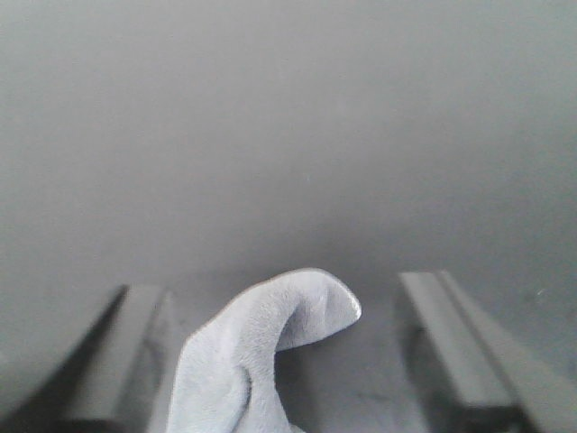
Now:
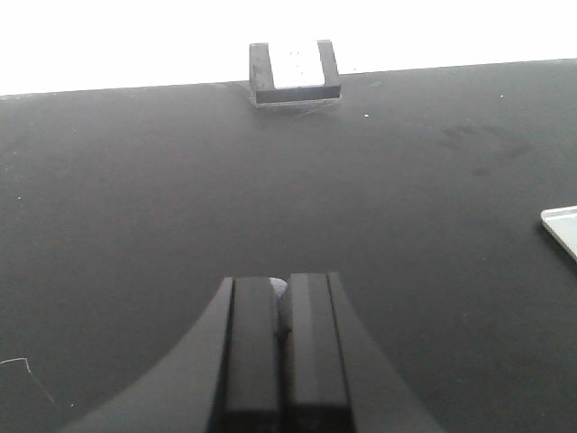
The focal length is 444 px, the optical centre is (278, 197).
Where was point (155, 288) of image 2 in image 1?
[143, 236]
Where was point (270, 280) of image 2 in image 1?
moved
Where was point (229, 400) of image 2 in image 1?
on the gripper
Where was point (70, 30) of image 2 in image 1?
out of view
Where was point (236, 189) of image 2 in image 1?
[245, 88]
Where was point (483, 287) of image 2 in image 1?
[554, 249]
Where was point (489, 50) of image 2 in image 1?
out of view
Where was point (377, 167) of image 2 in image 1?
[437, 52]
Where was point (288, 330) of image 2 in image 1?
moved
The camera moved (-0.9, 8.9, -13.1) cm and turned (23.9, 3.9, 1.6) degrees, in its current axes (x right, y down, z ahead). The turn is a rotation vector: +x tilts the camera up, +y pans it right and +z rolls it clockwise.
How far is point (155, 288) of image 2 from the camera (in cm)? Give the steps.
Same point in image 1: (143, 236)
Lens distortion: small
Without the rotation = (143, 236) rotated by (-23.9, -3.9, -1.6) degrees = (91, 452)
Parallax in y = 452 - 288 = 164 px
Pixels from centre = 452 - 197 = 255 px
Depth = (focal length × move down - pixels from centre × move ahead) / parallax = (444 × 8.9 - 255 × (-13.1)) / 164 = (3951.6 - (-3340.5)) / 164 = 7292.1 / 164 = 44.5 cm
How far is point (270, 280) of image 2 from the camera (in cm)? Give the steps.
Same point in image 1: it moved, so can't triangulate
Depth by eye ≈ 11.1 cm
